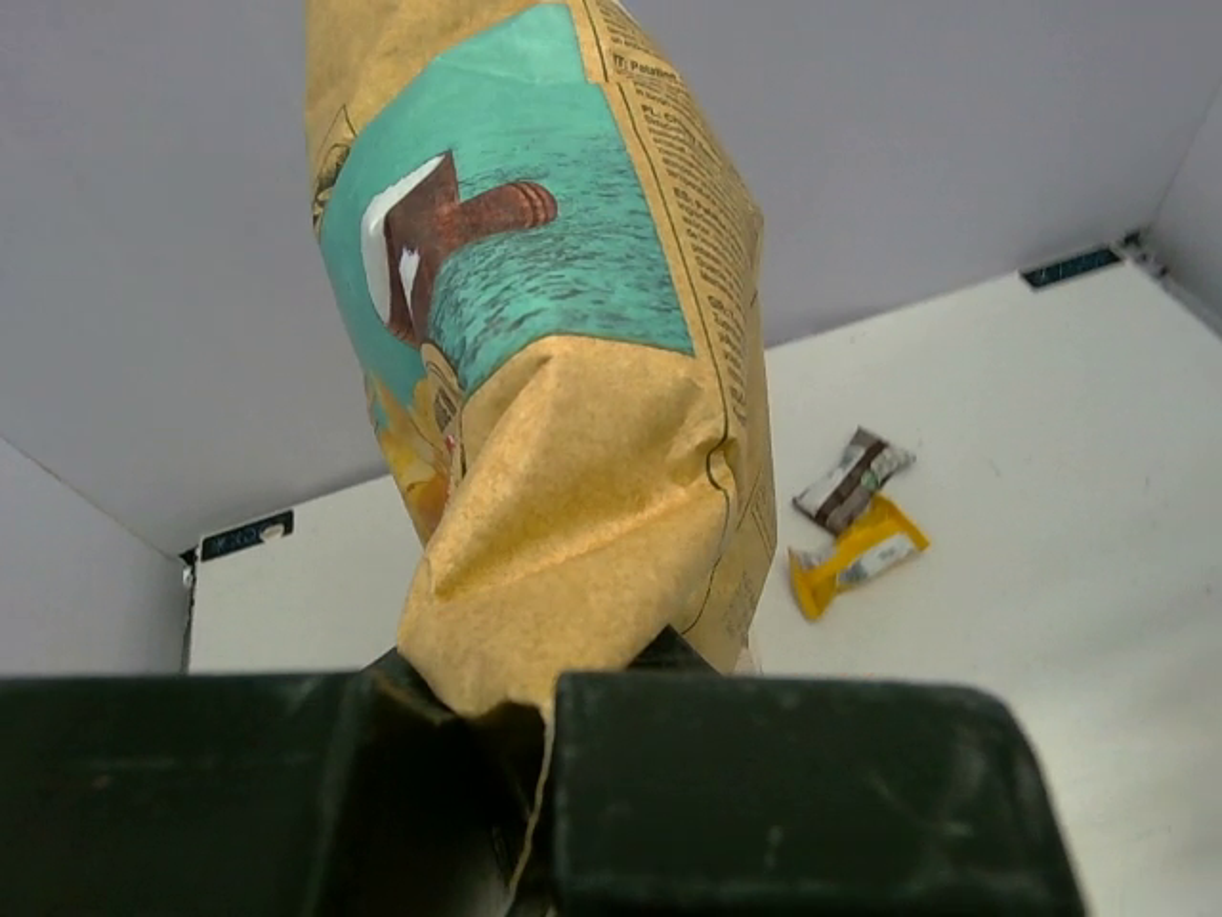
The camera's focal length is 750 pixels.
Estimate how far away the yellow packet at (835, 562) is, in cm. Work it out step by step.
True span ~ 12.2 cm
Endpoints: (794, 589), (907, 517)
Span in the image = sqrt((907 - 794)**2 + (589 - 517)**2) = 134 px
Distance from the camera = focal length * true span / span in the image = 750 * 12.2 / 134 = 68.3 cm
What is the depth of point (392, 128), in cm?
13.2
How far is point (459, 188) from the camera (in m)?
0.120
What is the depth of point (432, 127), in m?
0.128
